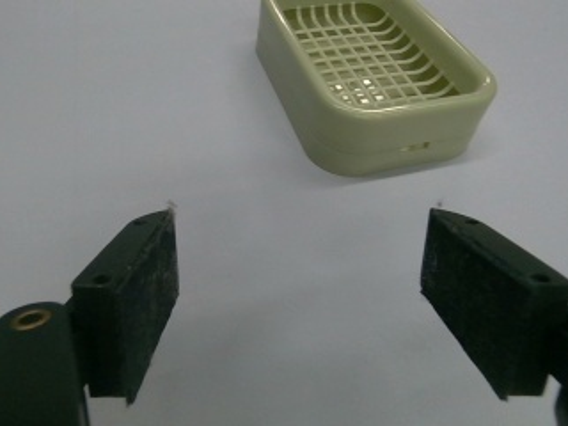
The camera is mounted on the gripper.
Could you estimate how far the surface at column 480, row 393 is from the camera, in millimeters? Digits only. 124
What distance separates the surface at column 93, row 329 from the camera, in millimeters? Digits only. 63
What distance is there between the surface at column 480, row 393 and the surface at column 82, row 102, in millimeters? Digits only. 207
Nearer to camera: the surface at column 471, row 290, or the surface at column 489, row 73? surface at column 471, row 290
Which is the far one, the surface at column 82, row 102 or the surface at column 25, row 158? surface at column 82, row 102
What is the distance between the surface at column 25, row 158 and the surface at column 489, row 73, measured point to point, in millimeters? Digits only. 208
